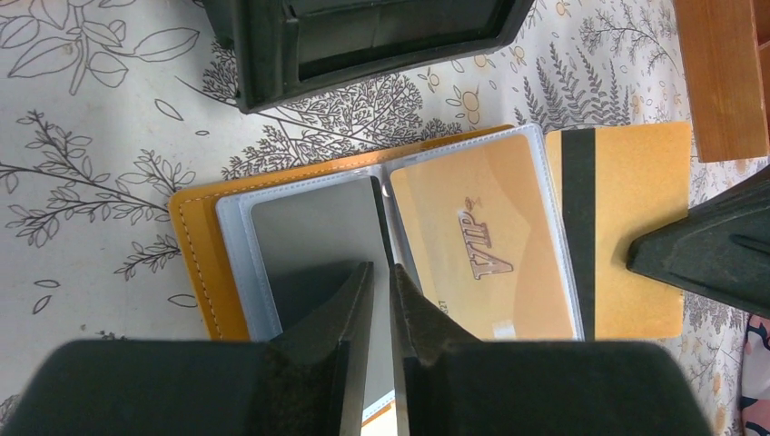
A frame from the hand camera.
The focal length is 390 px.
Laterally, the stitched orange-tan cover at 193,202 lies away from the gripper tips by 0.06 metres left.
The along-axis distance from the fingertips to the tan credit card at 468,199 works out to 0.03 metres.
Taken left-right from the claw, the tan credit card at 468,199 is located 0.04 metres right.
